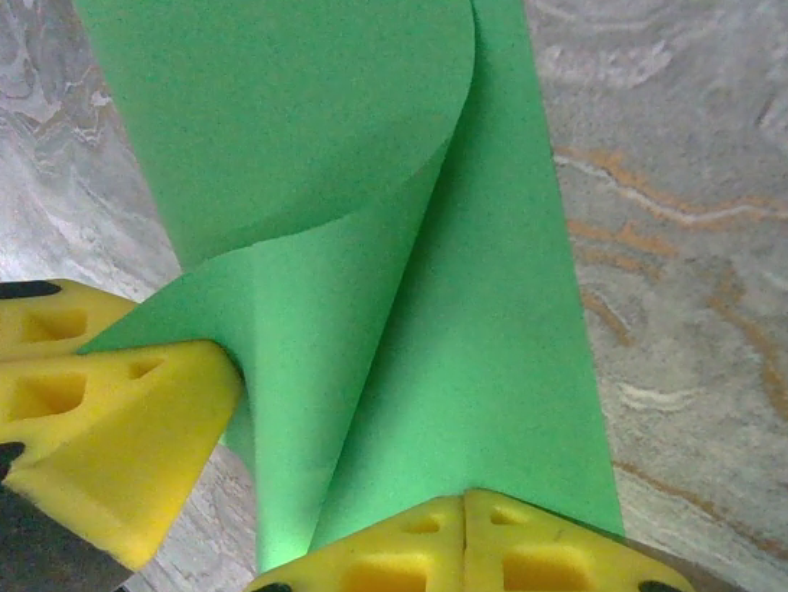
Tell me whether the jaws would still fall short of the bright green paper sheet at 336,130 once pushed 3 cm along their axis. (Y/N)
N
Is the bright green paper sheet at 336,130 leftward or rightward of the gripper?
left
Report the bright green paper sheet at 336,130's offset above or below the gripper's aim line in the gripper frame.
up: 6.0 cm
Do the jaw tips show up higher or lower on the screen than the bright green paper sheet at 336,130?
lower
